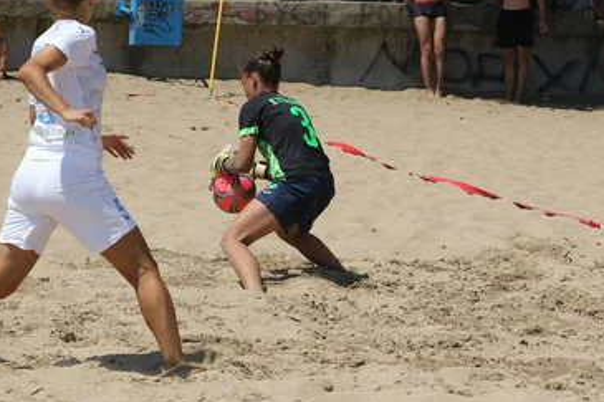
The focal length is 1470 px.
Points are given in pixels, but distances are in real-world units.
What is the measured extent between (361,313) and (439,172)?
4386 millimetres

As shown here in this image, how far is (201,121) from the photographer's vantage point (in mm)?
12873

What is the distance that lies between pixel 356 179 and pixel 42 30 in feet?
18.5

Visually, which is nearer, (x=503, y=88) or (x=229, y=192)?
(x=229, y=192)

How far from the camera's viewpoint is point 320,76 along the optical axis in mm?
15553

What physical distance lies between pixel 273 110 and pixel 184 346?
1891 millimetres

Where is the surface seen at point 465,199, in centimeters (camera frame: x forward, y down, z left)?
(1006, -1, -112)

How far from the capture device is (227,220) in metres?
9.33

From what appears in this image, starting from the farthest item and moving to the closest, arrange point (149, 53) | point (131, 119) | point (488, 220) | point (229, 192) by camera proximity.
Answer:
point (149, 53) → point (131, 119) → point (488, 220) → point (229, 192)

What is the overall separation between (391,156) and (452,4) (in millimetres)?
3964

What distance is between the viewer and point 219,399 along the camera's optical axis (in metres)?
5.36

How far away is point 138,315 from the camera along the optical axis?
6.76 metres

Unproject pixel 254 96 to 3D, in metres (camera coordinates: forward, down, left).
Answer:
(7.83, -0.56, 0.26)

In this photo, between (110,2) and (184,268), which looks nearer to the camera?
(184,268)

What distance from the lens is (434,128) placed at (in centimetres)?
1340

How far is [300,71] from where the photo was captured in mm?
15523

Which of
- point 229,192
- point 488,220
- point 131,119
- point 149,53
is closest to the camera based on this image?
point 229,192

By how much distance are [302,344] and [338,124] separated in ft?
23.5

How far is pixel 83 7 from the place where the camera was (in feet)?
18.6

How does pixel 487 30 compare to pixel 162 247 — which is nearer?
pixel 162 247

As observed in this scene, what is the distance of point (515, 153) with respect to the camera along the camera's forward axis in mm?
12331

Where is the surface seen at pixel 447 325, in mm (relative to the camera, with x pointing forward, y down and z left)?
(6938, 583, -685)

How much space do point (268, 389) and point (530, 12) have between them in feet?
33.5
